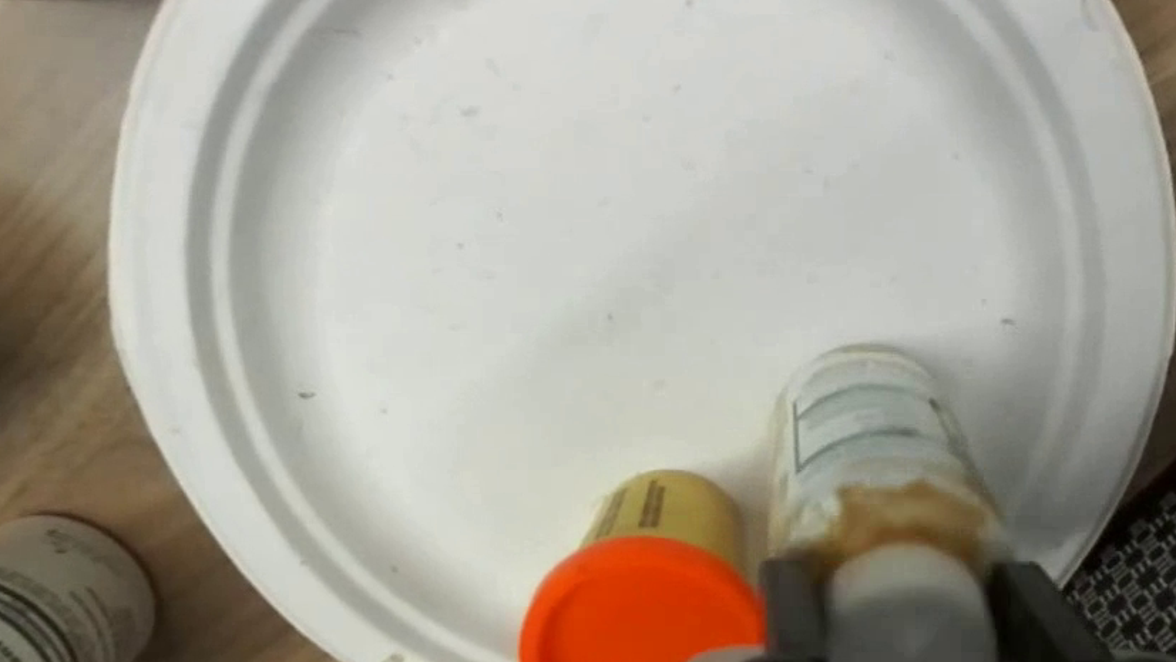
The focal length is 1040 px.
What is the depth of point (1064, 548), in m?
0.236
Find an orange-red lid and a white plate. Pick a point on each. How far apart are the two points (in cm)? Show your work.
Orange-red lid: at (644, 604), depth ≈ 20.0 cm
White plate: at (523, 198), depth ≈ 22.4 cm
Gap in the image plane ≈ 8.9 cm
Depth gap = 22.4 - 20.0 = 2.4 cm
Straight-line distance = √(gap in the image plane² + depth gap²) = √(8.9² + 2.4²) = 9.2 cm
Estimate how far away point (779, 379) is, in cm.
23.8
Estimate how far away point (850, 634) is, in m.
0.155
